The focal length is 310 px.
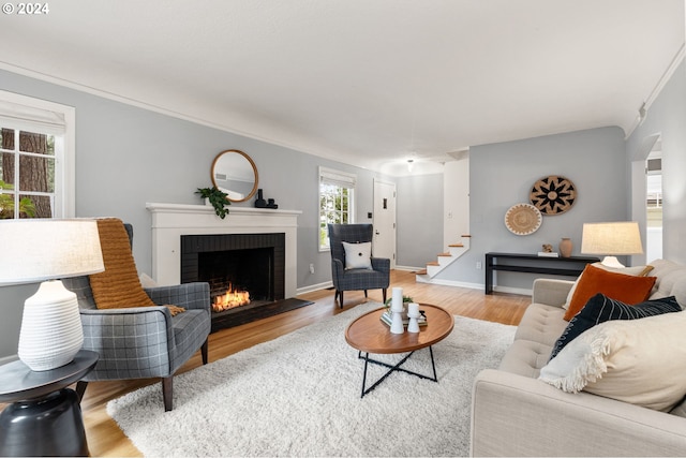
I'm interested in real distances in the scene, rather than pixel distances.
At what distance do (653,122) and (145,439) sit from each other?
449 cm

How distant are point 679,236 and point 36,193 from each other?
4.83m

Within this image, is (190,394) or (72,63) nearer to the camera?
(190,394)

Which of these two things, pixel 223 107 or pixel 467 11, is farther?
pixel 223 107

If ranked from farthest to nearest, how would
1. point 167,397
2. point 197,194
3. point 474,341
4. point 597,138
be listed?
point 597,138 > point 197,194 > point 474,341 > point 167,397

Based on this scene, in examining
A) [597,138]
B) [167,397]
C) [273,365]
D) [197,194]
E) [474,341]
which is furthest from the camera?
[597,138]

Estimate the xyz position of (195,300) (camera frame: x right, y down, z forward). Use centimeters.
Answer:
(-112, 55, 235)

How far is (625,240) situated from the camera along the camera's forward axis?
2.39 m

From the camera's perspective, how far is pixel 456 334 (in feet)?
9.59

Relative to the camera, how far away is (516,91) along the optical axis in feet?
10.0

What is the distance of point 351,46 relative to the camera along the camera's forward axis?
89.0 inches

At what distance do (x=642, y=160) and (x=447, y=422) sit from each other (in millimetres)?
4061

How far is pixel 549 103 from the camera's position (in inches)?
131

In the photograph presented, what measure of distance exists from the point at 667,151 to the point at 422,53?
2.09 meters

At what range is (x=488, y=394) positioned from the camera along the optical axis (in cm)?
94

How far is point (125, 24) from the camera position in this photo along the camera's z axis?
6.60ft

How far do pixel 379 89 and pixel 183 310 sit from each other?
257cm

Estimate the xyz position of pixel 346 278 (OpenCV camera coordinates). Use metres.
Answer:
(0.05, 0.63, 3.96)

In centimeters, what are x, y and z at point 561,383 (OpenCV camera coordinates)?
(63, 45, 89)

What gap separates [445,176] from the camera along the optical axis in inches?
246

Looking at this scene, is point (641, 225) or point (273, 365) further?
point (641, 225)

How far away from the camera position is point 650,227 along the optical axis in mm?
4902

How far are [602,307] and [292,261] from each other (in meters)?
3.67
